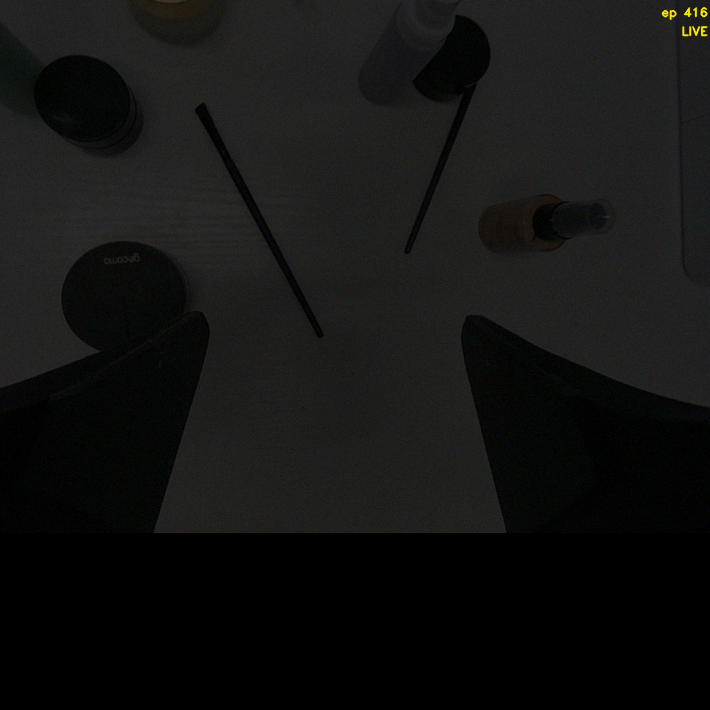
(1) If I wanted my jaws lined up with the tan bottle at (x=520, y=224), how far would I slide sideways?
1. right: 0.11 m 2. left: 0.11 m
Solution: 1
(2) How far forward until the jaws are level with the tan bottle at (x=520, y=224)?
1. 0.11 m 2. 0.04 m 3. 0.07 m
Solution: 1
